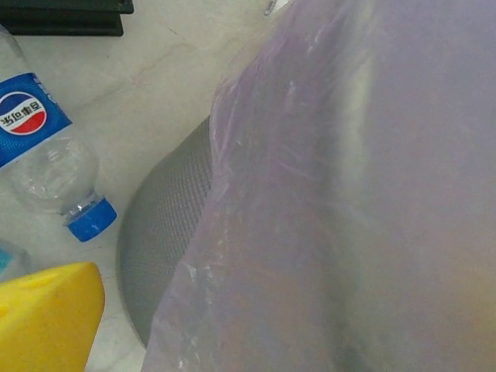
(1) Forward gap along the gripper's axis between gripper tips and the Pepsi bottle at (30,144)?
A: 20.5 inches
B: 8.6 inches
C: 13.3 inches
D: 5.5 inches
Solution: D: 5.5 inches
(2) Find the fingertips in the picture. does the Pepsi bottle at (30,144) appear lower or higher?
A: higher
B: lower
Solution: A: higher
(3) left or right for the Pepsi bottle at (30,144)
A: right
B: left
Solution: B: left
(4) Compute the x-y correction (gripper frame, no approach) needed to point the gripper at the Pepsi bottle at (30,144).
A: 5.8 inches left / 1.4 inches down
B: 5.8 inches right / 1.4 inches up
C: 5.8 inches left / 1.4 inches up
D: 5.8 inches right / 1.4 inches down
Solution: A: 5.8 inches left / 1.4 inches down
